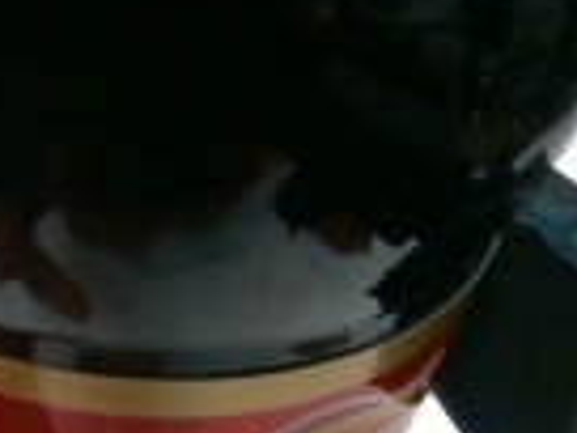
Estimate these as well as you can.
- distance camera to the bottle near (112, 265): 6.4 cm.
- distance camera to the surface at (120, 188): 6.0 cm.
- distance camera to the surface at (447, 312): 8.4 cm.
